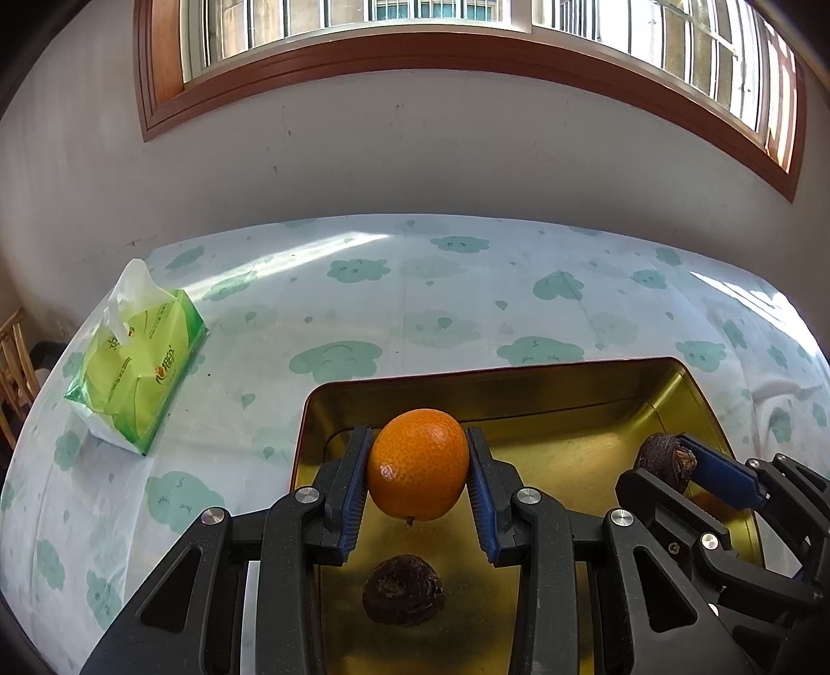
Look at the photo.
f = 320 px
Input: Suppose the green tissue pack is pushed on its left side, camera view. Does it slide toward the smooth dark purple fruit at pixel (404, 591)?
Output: Yes
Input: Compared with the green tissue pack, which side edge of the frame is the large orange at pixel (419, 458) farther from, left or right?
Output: Left
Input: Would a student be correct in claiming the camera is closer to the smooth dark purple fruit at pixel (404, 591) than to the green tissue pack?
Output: Yes
